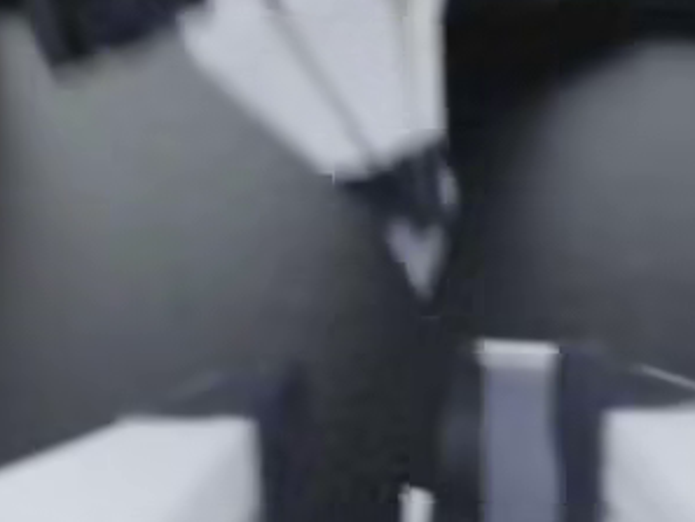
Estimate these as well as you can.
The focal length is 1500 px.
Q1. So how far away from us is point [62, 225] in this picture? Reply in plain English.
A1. Point [62, 225] appears at a camera distance of 57.7 centimetres.

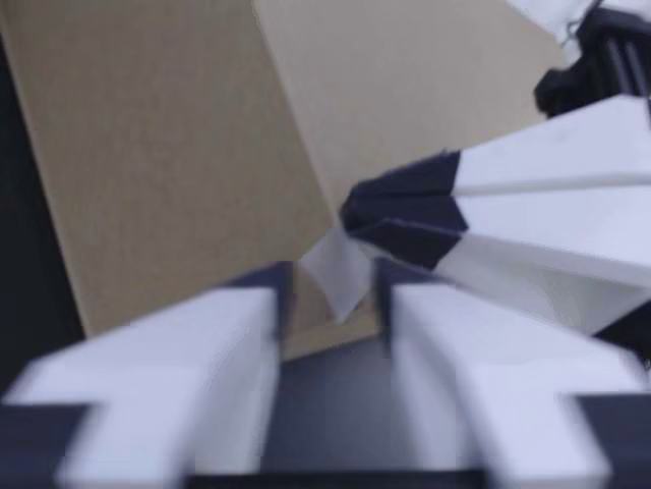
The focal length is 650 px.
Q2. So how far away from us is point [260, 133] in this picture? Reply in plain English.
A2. Point [260, 133] appears at a camera distance of 18.2 centimetres.

